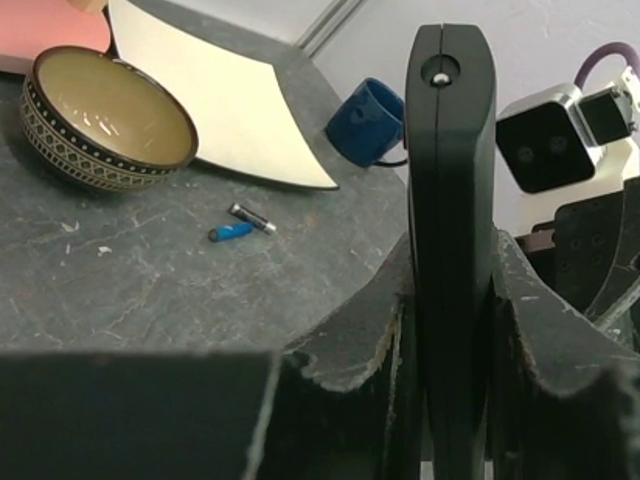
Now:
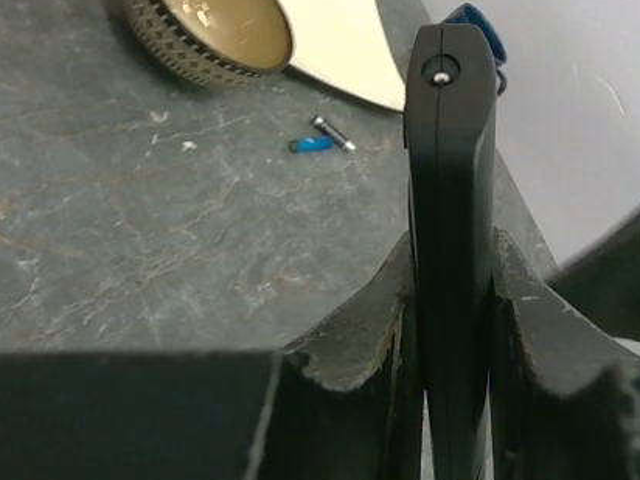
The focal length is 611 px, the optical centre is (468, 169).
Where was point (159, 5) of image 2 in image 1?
[56, 121]
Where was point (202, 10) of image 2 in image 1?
[103, 120]
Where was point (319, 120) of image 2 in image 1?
[236, 207]
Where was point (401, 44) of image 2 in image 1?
[312, 125]
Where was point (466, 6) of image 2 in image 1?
[369, 81]
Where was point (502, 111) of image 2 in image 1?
hidden
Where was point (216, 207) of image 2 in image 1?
[139, 304]
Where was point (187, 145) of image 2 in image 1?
[102, 250]
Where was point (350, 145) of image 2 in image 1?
[271, 226]
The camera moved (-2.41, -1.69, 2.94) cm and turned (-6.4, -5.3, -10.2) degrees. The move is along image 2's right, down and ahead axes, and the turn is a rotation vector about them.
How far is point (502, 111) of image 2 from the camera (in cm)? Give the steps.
Same point in image 1: hidden, so can't triangulate
Estimated depth ≈ 86.9 cm
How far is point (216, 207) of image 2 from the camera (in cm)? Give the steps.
Same point in image 1: (139, 304)
Lens distortion: small
Corrected for the turn = (139, 304) rotated by (6.4, 5.3, 10.2) degrees = (201, 178)
Disparity in y = 178 - 207 = -29 px
Pixels from centre = 178 - 169 = 9 px
Depth = (focal length * move down - pixels from centre * move ahead) / disparity = (611 * (-1.69) - 9 * 2.94) / (-29) = (-1032.59 - 26.46) / (-29) = -1059.05 / (-29) = 36.5 cm
